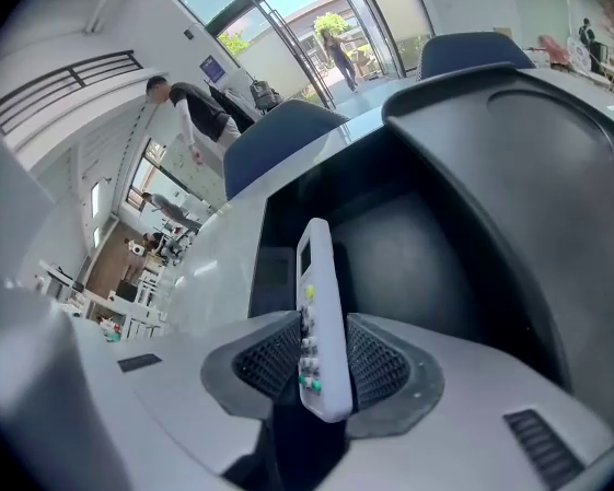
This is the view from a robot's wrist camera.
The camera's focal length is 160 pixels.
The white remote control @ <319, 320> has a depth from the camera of 99 millimetres.
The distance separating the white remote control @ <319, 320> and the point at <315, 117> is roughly 441 millimetres.
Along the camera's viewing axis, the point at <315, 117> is 346 millimetres out.
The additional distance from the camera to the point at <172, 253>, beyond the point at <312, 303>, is 3097 millimetres.
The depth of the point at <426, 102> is 76 millimetres.
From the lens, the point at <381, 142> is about 109 millimetres away.
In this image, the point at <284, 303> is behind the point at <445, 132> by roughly 68 millimetres.
